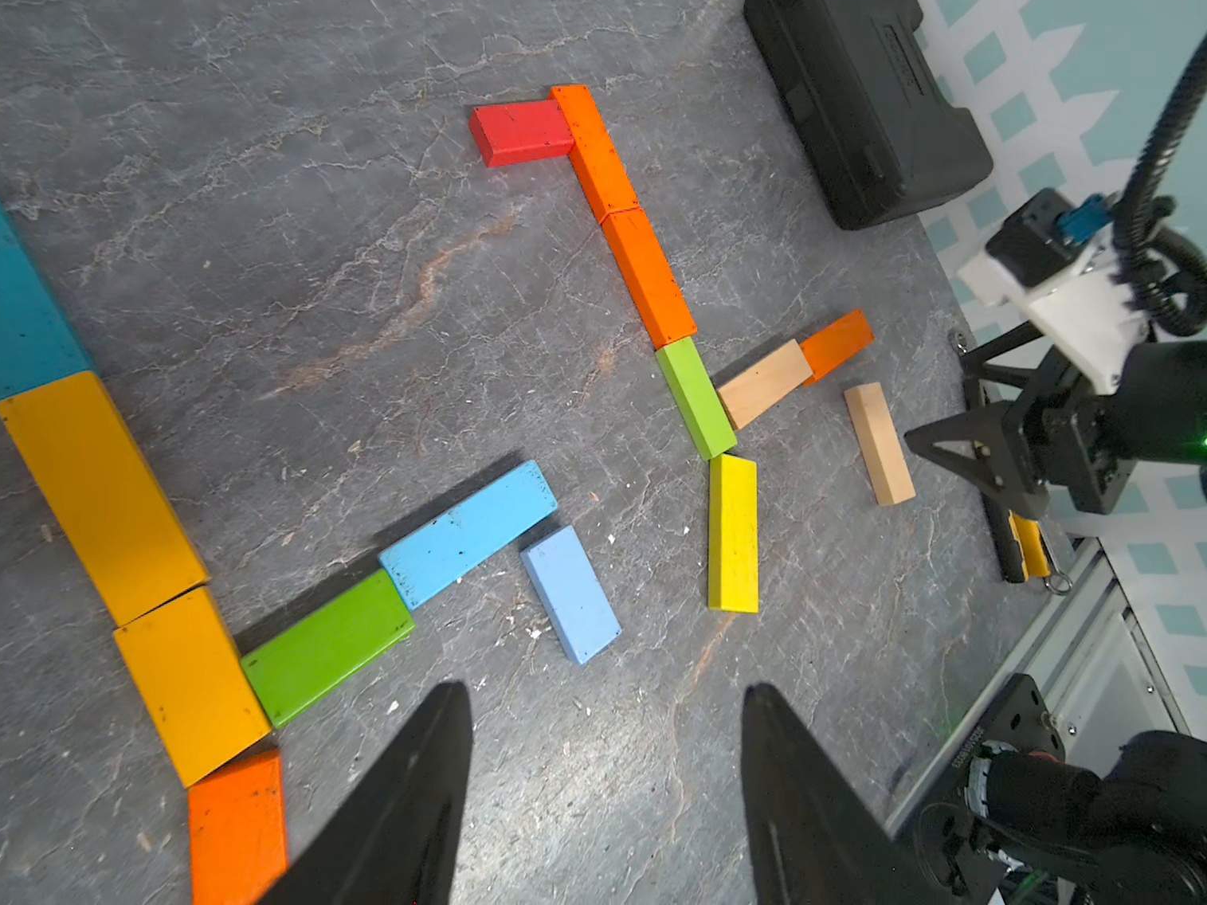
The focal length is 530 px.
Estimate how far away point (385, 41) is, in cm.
32.2
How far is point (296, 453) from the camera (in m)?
0.247
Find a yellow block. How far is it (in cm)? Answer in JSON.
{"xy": [66, 425], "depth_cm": 20.2}
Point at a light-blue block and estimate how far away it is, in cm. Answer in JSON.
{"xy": [428, 561], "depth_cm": 24.7}
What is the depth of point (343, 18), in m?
0.313
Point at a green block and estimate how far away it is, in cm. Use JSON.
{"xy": [364, 620], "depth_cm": 23.0}
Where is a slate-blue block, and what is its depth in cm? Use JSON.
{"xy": [571, 594], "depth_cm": 27.4}
